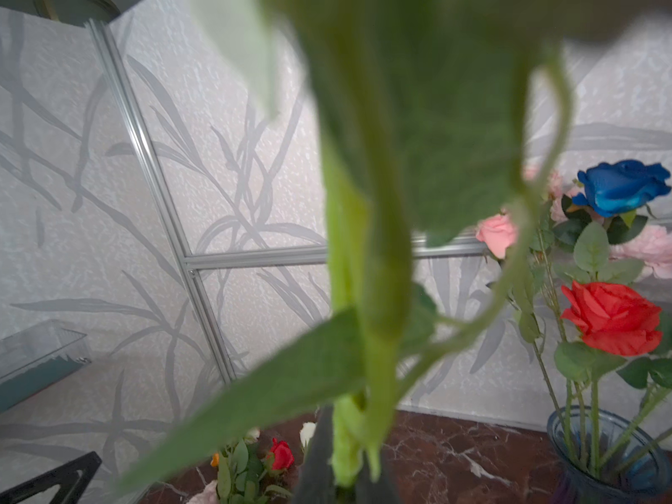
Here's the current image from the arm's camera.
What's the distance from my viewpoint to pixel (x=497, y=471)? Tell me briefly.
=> Pixel (x=497, y=471) appears at a camera distance of 509 mm.
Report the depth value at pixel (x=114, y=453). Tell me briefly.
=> The photo places pixel (x=114, y=453) at a depth of 657 mm.
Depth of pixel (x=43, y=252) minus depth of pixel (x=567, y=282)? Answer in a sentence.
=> Along the optical axis, pixel (x=43, y=252) is offset behind pixel (x=567, y=282) by 234 mm.
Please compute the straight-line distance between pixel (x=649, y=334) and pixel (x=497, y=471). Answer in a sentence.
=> The segment joining pixel (x=649, y=334) and pixel (x=497, y=471) has a length of 386 mm.
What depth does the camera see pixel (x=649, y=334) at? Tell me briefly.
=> The range from the camera to pixel (x=649, y=334) is 267 mm.
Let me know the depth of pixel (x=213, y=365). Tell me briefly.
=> Pixel (x=213, y=365) sits 906 mm from the camera.
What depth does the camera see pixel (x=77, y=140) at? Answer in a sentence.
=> The estimated depth of pixel (x=77, y=140) from the camera is 634 mm.
